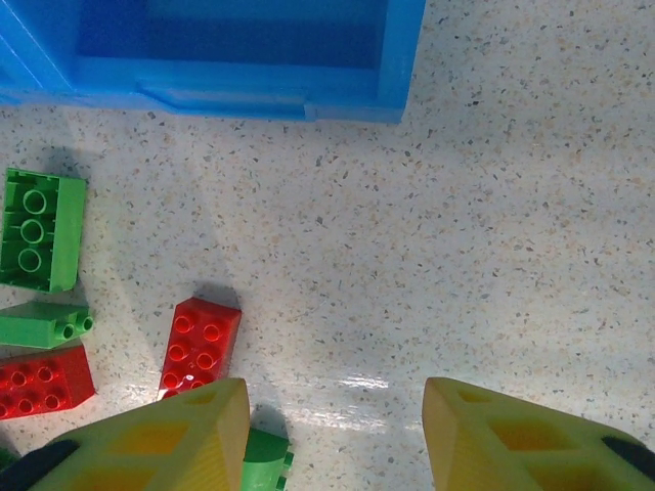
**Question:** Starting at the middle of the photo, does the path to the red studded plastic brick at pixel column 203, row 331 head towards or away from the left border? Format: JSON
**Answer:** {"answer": "towards"}

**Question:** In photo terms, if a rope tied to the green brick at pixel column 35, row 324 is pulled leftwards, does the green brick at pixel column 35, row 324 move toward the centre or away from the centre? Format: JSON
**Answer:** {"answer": "away from the centre"}

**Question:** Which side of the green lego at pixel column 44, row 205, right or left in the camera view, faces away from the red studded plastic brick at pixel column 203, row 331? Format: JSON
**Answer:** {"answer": "left"}

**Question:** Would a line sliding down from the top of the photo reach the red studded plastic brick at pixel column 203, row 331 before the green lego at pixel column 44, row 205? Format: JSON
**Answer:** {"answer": "no"}

